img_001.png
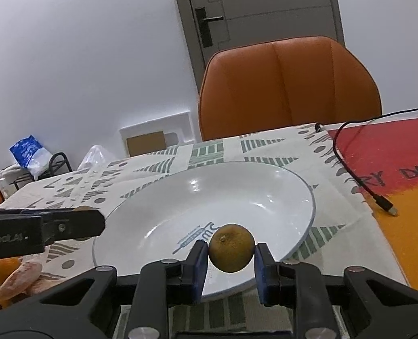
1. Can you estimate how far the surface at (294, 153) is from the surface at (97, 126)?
65.7 inches
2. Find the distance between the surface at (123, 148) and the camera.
72.1 inches
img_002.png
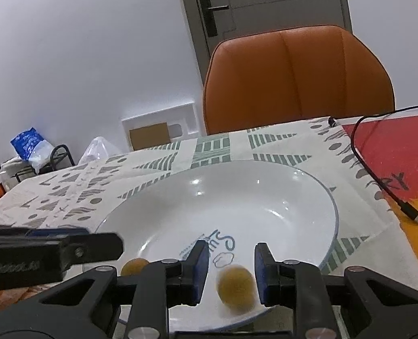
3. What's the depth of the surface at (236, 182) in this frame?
11.9 inches
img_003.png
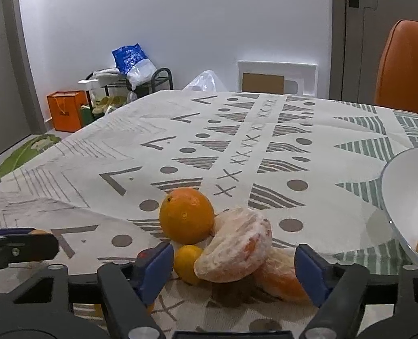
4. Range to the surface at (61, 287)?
2.9 inches
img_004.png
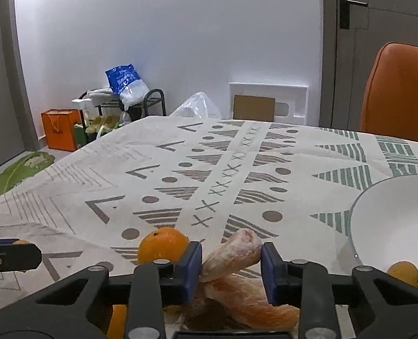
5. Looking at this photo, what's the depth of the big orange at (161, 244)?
8.3 inches
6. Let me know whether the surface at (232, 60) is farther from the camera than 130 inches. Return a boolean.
false
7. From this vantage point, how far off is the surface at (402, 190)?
9.6 inches
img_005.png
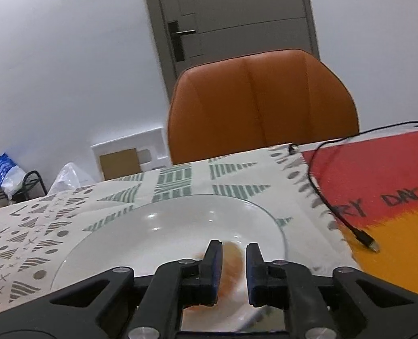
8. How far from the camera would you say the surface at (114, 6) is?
57.7 inches
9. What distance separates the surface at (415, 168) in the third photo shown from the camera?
8.9 inches
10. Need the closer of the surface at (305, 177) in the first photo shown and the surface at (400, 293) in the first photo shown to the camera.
the surface at (400, 293) in the first photo shown
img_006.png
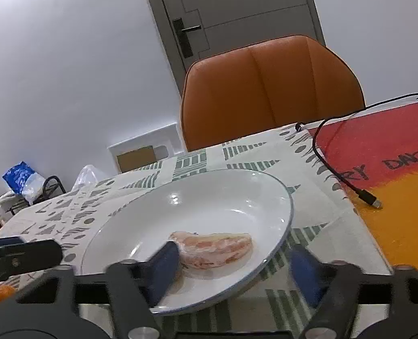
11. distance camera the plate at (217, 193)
13.2 inches
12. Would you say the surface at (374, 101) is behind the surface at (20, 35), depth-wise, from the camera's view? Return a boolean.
false
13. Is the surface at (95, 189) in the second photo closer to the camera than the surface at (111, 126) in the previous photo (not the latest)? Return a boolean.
true
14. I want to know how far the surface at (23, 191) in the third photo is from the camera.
12.1 inches
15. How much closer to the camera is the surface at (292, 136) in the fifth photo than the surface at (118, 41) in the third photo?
46.4 inches
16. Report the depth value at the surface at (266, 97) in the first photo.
30.2 inches
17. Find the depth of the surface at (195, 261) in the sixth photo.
9.9 inches
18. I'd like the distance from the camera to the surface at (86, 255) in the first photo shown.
12.3 inches
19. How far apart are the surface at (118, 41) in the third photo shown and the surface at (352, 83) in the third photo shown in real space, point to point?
61.5 inches
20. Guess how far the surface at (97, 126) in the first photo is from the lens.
72.5 inches
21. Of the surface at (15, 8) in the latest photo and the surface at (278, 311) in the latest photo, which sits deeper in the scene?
the surface at (15, 8) in the latest photo
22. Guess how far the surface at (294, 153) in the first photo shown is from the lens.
16.7 inches
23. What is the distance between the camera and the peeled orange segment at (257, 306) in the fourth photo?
6.8 inches
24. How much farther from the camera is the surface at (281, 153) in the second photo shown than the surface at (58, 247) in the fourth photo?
5.1 inches
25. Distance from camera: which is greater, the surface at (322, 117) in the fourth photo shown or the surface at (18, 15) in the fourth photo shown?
the surface at (18, 15) in the fourth photo shown
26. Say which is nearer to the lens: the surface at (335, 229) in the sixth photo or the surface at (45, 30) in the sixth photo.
the surface at (335, 229) in the sixth photo
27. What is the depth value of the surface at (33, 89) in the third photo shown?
89.9 inches
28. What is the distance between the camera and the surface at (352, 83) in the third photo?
57.9 inches
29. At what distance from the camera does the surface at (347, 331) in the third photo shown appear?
2.1 inches
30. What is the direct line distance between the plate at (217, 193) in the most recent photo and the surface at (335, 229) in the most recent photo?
5.5 inches
